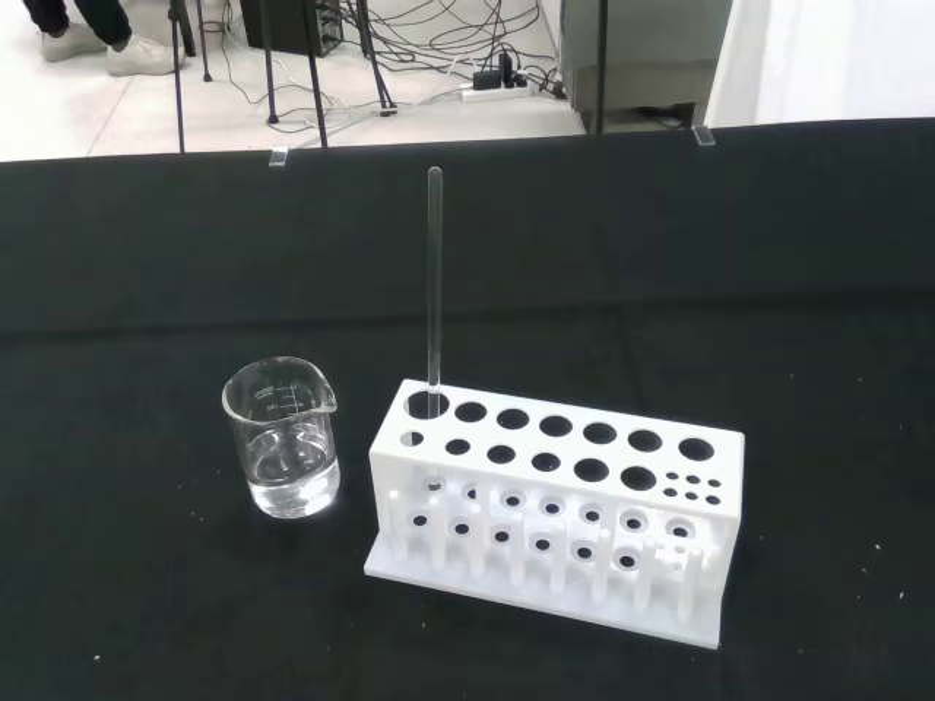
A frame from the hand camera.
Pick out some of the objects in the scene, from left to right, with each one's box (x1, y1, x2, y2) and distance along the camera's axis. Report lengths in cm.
1. white shoe: [41, 23, 107, 63], 310.6 cm
2. white shoe: [107, 35, 186, 76], 300.6 cm
3. clear glass beaker: [222, 358, 340, 518], 64.3 cm
4. white test tube rack: [365, 380, 744, 648], 54.9 cm
5. glass stirring rod: [427, 166, 443, 419], 51.3 cm
6. white power strip: [462, 83, 533, 104], 288.1 cm
7. black power adapter: [472, 70, 501, 92], 290.9 cm

